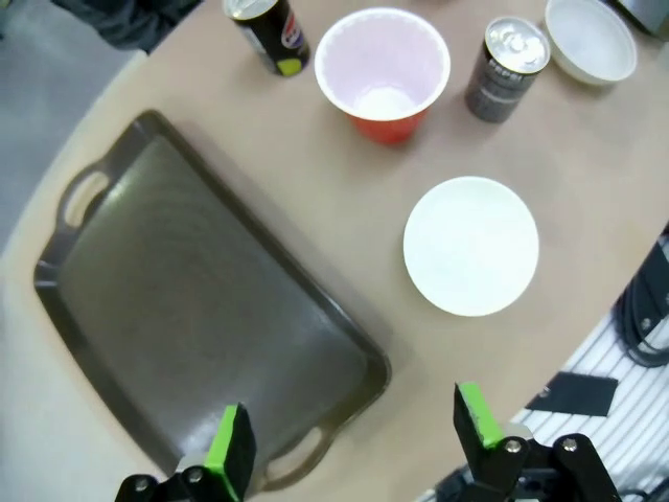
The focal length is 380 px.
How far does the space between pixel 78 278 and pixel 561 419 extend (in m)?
0.68

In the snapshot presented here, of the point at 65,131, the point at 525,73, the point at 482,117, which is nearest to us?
the point at 525,73

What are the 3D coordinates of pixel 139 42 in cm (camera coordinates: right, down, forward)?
(-27.4, -31.8, 44.6)

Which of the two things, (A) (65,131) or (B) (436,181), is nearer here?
(B) (436,181)

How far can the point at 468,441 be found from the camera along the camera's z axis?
4.18 inches

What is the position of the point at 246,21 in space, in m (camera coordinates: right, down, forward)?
(-0.066, -0.195, 0.265)

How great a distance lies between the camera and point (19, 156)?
53.95 inches

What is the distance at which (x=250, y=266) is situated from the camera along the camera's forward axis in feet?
1.15

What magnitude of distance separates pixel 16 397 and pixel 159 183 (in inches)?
14.91

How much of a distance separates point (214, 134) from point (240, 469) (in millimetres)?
334

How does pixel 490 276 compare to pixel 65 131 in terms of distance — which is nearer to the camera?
pixel 490 276

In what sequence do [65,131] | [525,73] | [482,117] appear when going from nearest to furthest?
[525,73] < [482,117] < [65,131]

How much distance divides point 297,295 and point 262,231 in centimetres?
6.7

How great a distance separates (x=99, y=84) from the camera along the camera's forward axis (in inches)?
52.92

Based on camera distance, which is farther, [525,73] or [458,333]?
[458,333]

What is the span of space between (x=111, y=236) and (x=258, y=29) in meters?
0.26

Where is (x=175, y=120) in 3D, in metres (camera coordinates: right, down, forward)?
(-0.162, -0.148, 0.366)

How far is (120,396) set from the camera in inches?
14.39

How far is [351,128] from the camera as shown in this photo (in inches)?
14.00

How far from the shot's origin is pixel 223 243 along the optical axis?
352 mm

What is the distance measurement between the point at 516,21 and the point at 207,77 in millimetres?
309

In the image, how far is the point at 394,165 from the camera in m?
0.35

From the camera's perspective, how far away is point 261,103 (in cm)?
36.2
